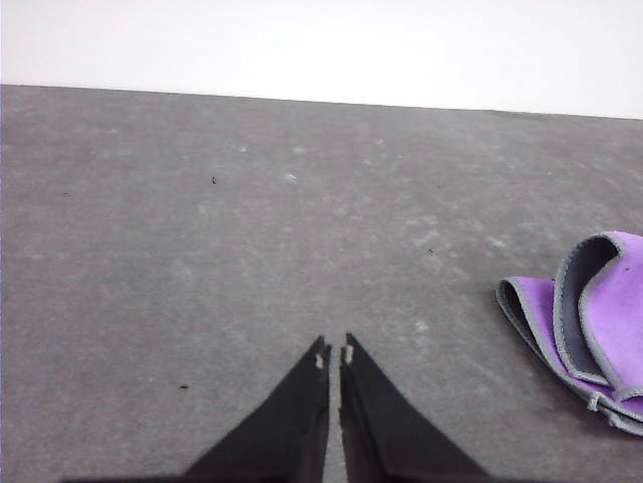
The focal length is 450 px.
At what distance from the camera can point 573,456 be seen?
0.779 ft

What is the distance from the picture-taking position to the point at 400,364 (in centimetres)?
27.7

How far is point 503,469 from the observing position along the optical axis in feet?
0.747

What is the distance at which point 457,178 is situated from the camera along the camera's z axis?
0.524m

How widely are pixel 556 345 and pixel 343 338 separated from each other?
131 millimetres

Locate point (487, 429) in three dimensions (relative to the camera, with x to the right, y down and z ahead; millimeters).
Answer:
(82, 101, 246)

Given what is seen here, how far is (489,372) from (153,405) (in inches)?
7.60

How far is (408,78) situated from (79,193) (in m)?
0.505

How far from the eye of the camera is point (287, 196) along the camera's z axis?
0.443 metres

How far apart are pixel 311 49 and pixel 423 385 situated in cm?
54.4

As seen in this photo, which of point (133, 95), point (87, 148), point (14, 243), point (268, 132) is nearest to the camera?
point (14, 243)

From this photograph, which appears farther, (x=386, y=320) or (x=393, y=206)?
(x=393, y=206)

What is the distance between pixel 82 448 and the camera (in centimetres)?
21.2

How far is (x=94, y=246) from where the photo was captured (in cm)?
34.2

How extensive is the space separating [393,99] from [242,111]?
0.801 ft

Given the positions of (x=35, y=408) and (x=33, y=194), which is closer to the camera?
(x=35, y=408)

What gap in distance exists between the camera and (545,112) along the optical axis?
2.586 ft

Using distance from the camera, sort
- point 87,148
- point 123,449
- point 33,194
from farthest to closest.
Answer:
point 87,148 → point 33,194 → point 123,449

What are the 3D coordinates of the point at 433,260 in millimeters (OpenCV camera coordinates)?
(82, 16, 377)

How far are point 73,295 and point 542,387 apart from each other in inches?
11.72

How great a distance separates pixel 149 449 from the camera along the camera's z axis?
0.216m

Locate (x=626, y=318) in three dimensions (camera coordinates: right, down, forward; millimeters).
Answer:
(192, 51, 302)

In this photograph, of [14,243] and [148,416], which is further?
[14,243]
